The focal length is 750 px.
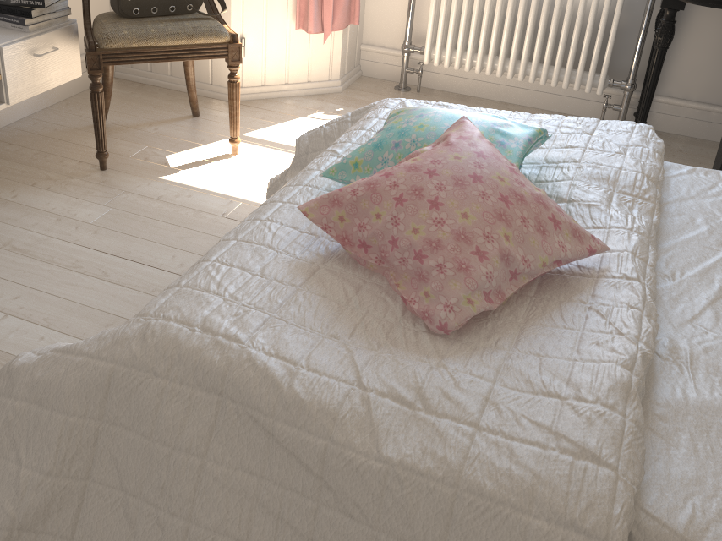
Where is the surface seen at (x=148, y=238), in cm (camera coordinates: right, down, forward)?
(-63, -9, 218)

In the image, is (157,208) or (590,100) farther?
(590,100)

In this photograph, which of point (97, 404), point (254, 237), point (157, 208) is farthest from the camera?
point (157, 208)

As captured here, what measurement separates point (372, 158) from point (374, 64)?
2.29 metres

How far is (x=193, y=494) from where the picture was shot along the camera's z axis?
3.28ft

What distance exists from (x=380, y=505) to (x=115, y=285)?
50.5 inches

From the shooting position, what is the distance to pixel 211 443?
1.00m

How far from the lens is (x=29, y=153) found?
2.59m

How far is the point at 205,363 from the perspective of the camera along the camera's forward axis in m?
1.01

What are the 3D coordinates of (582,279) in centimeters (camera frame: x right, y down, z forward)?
(35, 1, 121)

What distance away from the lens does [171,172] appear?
2.55 meters

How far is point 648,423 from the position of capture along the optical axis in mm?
1003

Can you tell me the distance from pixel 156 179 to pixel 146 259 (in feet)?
1.64

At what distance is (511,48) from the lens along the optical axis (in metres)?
3.14

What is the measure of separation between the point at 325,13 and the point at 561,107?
115 cm

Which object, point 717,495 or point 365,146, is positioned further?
point 365,146

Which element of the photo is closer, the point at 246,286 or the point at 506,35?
the point at 246,286

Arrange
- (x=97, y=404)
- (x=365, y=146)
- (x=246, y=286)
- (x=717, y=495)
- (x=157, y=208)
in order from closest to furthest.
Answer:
1. (x=717, y=495)
2. (x=97, y=404)
3. (x=246, y=286)
4. (x=365, y=146)
5. (x=157, y=208)

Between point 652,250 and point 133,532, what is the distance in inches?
36.5

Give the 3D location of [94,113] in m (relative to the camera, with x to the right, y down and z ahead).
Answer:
(-0.89, -0.52, 2.41)

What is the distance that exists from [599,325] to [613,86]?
244 centimetres

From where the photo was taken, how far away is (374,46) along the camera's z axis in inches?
138

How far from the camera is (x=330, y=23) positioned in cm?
311
